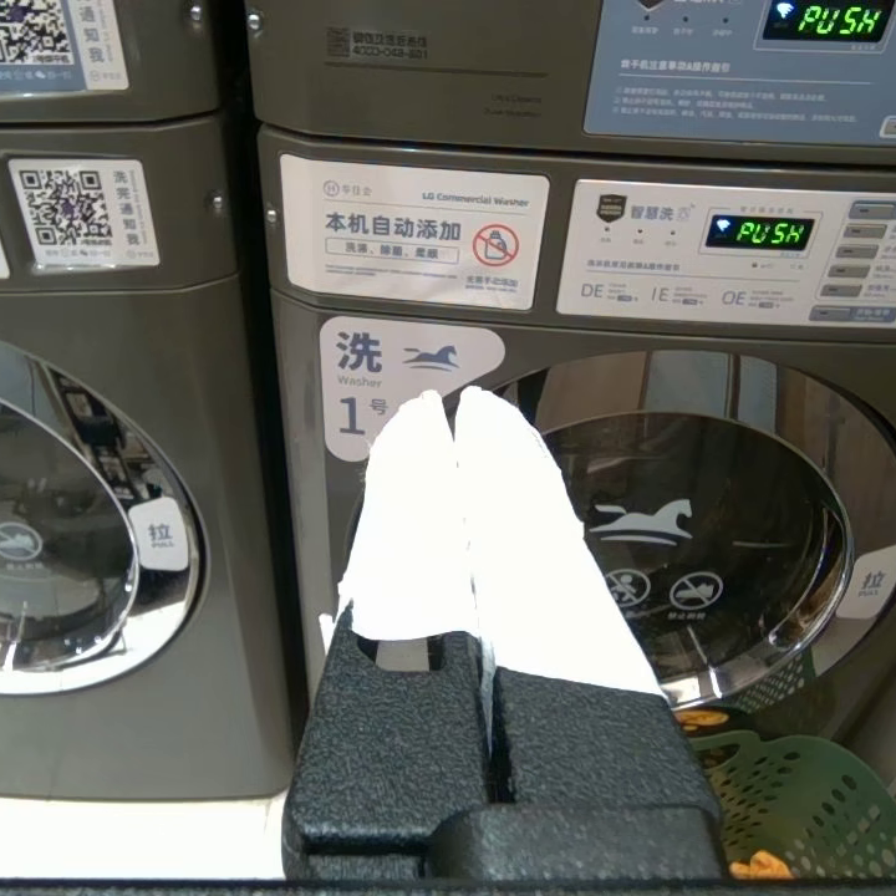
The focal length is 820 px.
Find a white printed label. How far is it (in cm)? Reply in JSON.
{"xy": [417, 234], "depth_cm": 59.3}
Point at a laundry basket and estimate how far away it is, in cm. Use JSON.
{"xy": [805, 800], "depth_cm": 102.0}
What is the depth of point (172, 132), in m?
0.588
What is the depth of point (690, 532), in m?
0.783
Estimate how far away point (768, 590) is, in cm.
83.1
